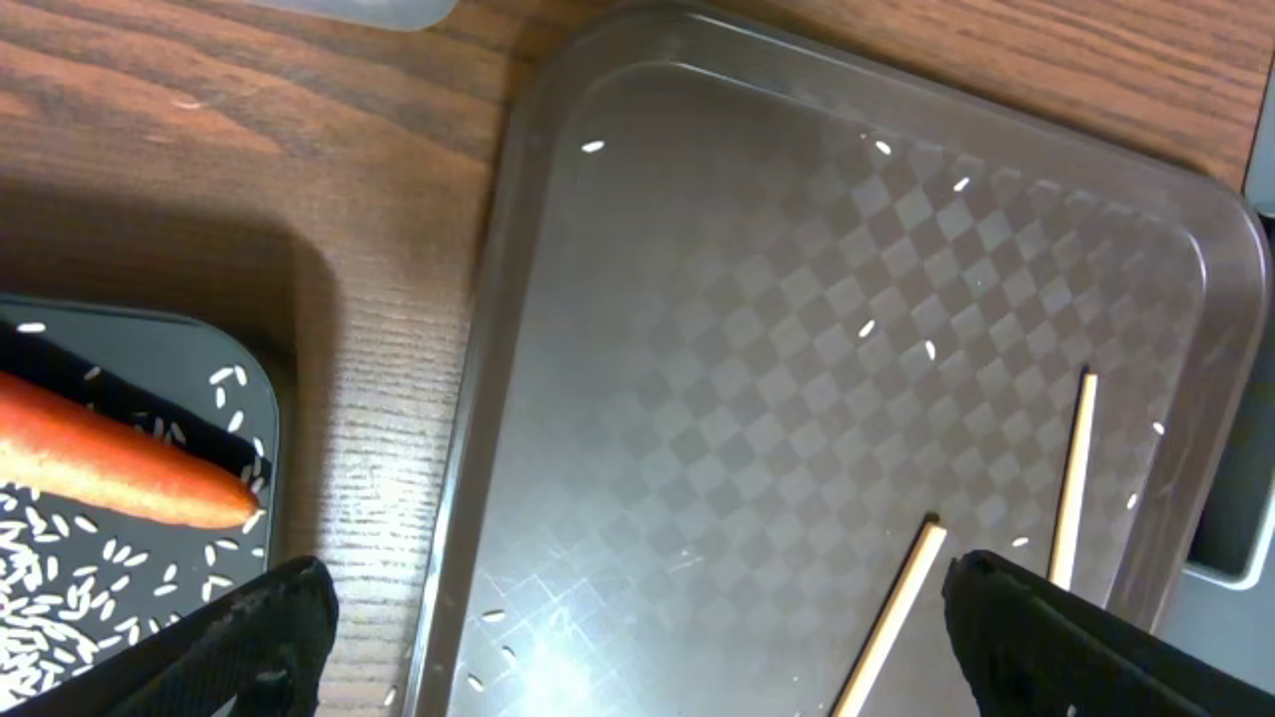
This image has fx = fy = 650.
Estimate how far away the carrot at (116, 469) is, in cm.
16.6
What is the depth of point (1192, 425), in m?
0.265
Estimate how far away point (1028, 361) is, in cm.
24.9
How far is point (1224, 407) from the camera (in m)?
0.259
